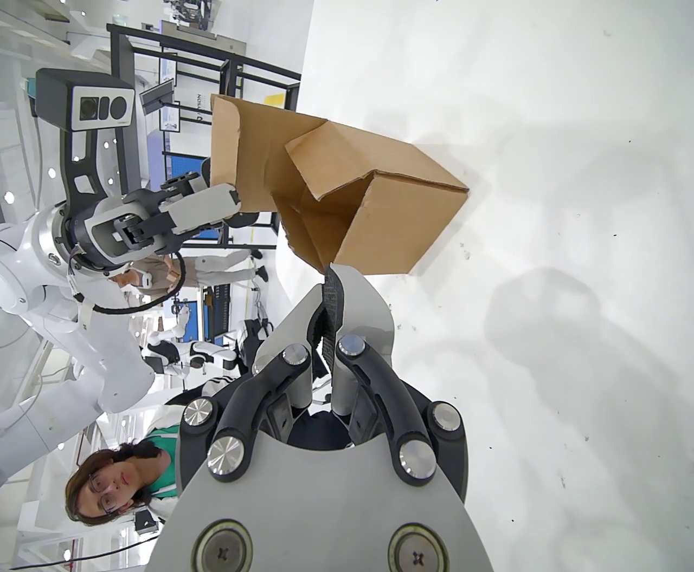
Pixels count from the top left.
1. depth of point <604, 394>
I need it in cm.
Approx. 11.1 cm
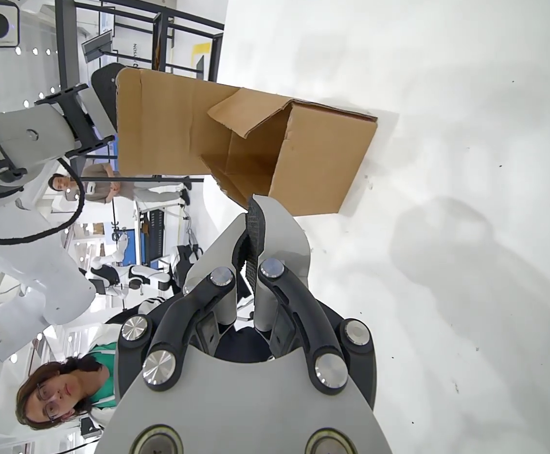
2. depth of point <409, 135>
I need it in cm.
Approx. 15.4 cm
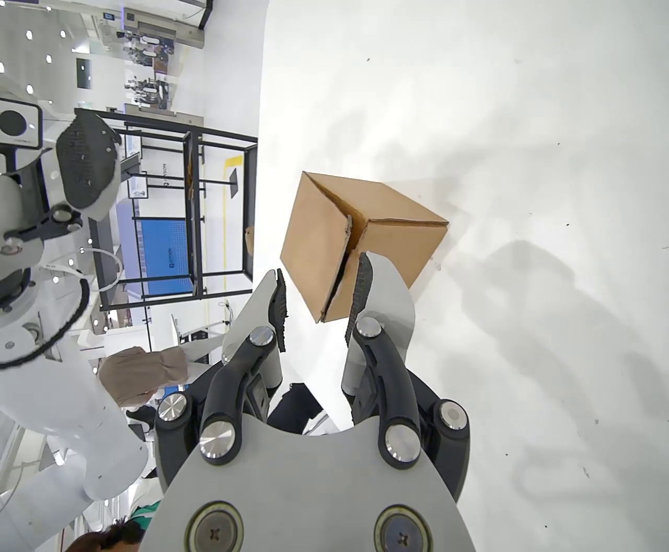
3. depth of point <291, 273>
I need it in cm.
Approx. 20.2 cm
